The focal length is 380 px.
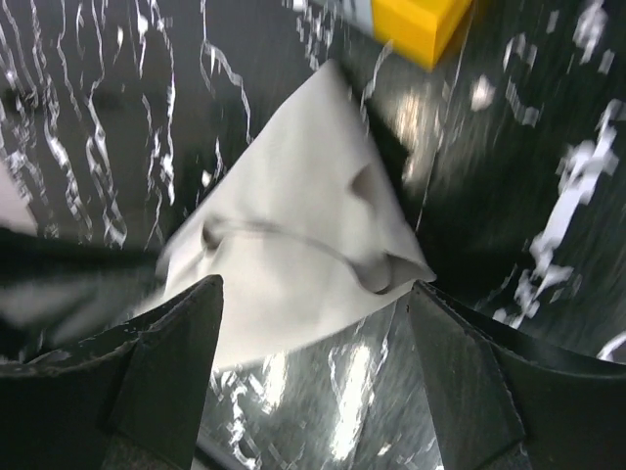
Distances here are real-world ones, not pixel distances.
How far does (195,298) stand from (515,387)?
0.092 meters

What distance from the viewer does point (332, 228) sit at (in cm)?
15.7

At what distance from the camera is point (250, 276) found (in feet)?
0.643

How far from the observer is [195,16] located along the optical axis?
17.1 cm

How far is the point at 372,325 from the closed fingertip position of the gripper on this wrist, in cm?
3.8

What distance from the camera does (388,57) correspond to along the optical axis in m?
0.130

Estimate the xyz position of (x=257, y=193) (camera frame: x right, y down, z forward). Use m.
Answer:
(-0.027, -0.021, 0.174)

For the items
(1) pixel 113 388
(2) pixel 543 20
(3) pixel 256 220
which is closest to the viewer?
(1) pixel 113 388

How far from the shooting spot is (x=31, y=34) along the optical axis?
0.820ft

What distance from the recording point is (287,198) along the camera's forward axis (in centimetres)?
16.6

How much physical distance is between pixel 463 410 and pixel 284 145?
0.115 metres

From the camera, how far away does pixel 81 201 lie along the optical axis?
11.11 inches

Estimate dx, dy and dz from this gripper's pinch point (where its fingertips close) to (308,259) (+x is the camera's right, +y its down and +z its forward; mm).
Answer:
(-2, -10, 22)

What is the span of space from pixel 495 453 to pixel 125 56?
9.35 inches

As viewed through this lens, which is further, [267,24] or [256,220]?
[256,220]

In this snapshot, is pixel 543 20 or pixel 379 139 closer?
pixel 543 20

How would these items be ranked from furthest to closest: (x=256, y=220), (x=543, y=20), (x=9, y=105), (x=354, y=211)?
1. (x=9, y=105)
2. (x=256, y=220)
3. (x=354, y=211)
4. (x=543, y=20)

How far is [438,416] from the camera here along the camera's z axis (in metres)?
0.114

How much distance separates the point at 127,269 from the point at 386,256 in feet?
0.490

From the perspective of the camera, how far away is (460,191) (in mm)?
131

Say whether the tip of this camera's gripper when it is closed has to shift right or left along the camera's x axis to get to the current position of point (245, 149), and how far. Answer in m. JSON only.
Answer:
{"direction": "left", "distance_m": 0.032}

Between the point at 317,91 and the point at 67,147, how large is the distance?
21.7cm

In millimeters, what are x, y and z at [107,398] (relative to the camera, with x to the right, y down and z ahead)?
(-38, 29, 69)

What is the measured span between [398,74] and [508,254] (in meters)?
0.071

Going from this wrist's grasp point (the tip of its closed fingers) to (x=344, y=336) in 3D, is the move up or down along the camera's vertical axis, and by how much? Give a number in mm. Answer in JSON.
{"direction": "down", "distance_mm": 26}

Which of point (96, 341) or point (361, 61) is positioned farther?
point (361, 61)

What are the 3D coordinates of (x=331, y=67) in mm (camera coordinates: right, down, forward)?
(5, -64, 142)
